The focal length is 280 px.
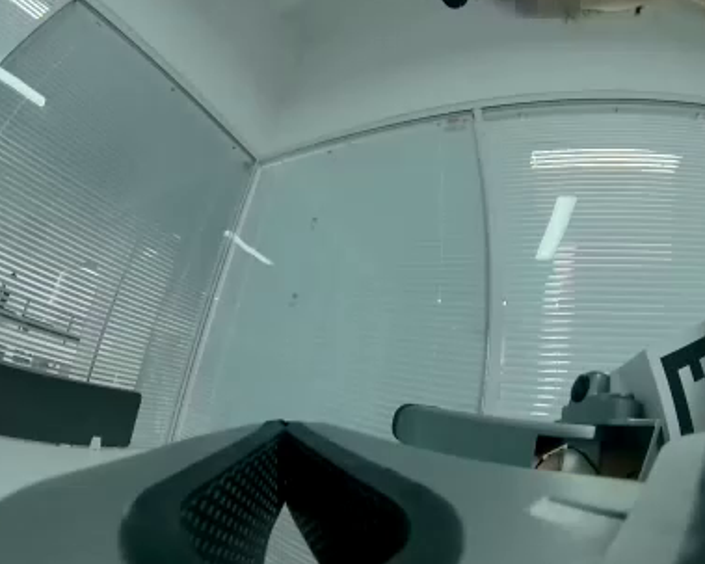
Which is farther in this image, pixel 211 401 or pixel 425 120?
pixel 425 120

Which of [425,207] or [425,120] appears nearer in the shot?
[425,207]

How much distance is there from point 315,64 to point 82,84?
1.650 meters

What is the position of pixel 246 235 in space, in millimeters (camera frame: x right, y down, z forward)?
(-529, -241, 1345)

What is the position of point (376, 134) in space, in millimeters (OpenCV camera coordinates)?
(133, -693, 1277)

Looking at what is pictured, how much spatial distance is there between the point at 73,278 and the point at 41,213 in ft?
0.825

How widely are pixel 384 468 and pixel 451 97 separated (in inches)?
59.66

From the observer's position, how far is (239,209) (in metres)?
1.412

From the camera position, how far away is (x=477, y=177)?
0.996 meters

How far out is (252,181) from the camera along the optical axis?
1.484 metres

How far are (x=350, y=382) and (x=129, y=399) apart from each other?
2.759 feet

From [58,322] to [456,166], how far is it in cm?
154.0

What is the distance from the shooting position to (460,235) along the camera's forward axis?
3.077 ft

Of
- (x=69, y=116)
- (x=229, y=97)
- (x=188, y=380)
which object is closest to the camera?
(x=69, y=116)

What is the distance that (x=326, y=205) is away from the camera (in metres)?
1.214

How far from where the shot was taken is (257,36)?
1.476 meters

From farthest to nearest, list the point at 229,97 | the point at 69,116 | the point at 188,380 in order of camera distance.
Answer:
1. the point at 229,97
2. the point at 188,380
3. the point at 69,116

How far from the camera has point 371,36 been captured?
1.695 metres

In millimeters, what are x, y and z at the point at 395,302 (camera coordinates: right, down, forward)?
(140, 66, 929)

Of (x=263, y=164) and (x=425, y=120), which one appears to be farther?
(x=263, y=164)

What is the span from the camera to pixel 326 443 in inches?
3.60

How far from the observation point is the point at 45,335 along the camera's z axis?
57.0 centimetres

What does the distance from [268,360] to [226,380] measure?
0.762ft
